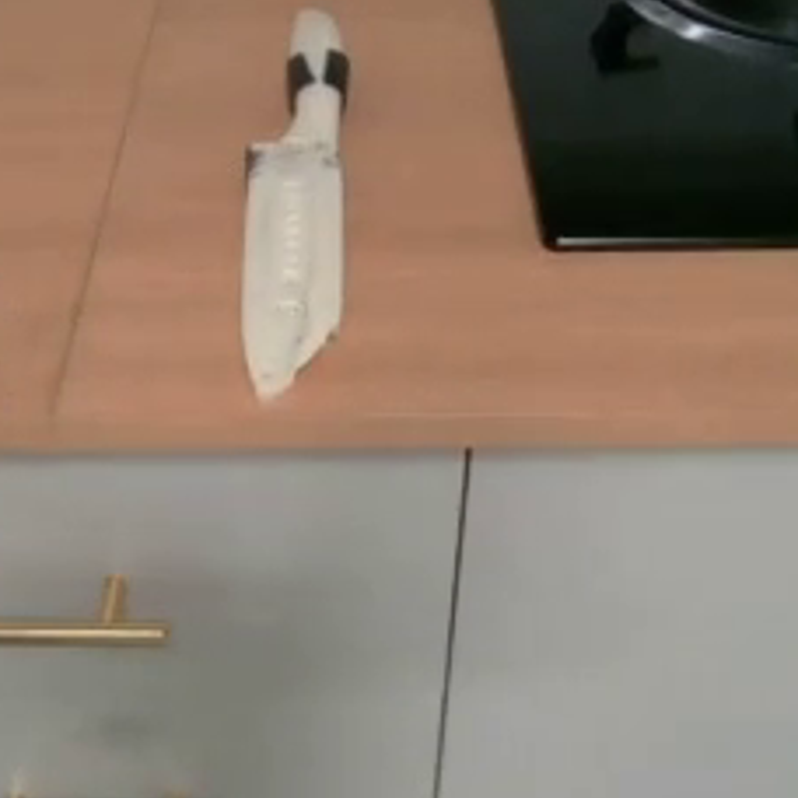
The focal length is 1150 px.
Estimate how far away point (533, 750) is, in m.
0.635
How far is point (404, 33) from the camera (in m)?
0.625
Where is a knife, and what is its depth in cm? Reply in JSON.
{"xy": [295, 211], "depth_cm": 48.5}
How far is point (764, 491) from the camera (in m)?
0.438
